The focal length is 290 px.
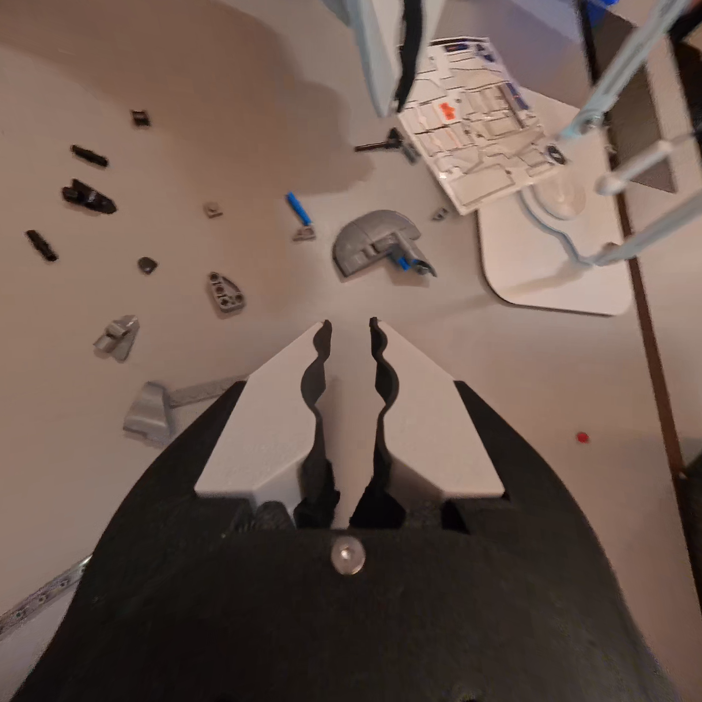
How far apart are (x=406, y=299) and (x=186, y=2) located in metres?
0.26

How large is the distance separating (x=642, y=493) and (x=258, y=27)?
472 mm

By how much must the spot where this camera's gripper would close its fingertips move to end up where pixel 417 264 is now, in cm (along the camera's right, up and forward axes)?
(4.9, 4.9, 6.5)

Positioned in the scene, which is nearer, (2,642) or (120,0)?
(2,642)

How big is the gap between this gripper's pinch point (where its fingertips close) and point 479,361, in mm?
120

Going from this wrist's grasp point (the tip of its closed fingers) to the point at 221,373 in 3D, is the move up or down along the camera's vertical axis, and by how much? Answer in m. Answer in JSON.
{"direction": "down", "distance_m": 0.027}

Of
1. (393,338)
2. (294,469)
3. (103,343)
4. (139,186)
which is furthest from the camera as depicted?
(139,186)

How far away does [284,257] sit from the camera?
0.629 ft

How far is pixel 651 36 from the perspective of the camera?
0.21m

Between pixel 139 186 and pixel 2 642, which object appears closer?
pixel 2 642

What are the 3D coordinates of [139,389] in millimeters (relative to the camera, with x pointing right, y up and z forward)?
(-111, -20, 154)

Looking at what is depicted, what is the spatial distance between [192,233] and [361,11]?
14.1cm

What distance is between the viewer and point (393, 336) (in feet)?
0.39

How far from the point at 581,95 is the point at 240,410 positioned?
479mm

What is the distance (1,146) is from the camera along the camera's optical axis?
15.6 centimetres

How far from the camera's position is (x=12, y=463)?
0.441 feet

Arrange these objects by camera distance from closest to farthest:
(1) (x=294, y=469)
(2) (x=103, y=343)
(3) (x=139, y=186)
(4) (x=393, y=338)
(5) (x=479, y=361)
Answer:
(1) (x=294, y=469)
(4) (x=393, y=338)
(2) (x=103, y=343)
(3) (x=139, y=186)
(5) (x=479, y=361)

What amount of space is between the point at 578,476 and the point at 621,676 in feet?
0.79

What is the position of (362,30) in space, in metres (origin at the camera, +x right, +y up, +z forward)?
(0.006, 0.164, 0.150)

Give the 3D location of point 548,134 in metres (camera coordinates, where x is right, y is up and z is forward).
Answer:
(0.192, 0.211, 0.286)

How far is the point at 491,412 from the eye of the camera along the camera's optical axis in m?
0.08

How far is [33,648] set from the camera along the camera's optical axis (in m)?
0.12

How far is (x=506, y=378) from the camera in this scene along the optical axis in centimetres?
22.5

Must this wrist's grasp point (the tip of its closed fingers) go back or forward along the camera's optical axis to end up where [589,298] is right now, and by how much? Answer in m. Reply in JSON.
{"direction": "forward", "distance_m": 0.112}

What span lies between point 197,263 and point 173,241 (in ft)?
0.06

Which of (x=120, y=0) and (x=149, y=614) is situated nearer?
(x=149, y=614)

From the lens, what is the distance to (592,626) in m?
0.04
